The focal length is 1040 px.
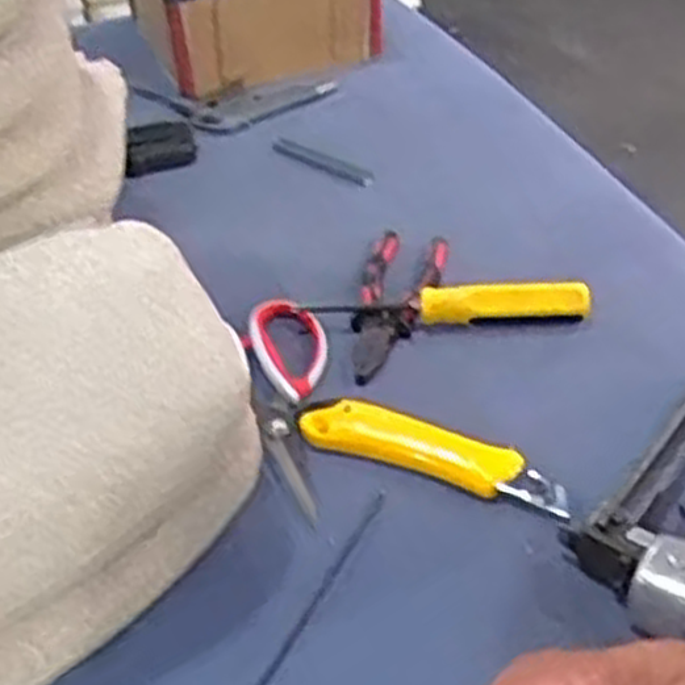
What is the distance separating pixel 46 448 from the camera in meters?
0.493

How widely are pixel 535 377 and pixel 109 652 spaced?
1.014 feet

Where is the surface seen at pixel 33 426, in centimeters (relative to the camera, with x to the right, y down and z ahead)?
(-14.8, 4.0, 50.3)

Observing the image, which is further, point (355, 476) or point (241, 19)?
point (241, 19)

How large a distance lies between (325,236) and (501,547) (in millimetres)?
337

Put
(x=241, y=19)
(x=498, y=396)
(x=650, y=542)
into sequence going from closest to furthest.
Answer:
(x=650, y=542) < (x=498, y=396) < (x=241, y=19)

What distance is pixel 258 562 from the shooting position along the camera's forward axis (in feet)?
1.908

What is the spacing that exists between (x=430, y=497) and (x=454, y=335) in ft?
0.476

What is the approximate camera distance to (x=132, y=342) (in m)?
0.534

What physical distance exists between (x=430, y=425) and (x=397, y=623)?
13.3 centimetres

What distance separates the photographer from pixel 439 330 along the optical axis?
2.342 feet

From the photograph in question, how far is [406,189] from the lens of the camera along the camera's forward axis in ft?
2.856

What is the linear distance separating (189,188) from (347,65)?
237 millimetres

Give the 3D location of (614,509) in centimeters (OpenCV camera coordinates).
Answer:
(14.4, 8.8, 55.7)

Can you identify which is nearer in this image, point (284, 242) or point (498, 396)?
point (498, 396)

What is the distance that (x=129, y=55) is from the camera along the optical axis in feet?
3.793

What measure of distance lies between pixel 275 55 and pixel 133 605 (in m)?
0.597

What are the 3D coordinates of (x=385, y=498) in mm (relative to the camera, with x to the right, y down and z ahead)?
(25, 90, 608)

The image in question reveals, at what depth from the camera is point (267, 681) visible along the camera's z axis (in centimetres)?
52.1

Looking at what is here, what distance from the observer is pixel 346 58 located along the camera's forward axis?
100.0cm

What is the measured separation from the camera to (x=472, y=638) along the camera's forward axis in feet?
1.777

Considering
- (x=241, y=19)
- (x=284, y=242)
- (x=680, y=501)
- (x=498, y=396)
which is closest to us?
(x=680, y=501)

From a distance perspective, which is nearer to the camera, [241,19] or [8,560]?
[8,560]
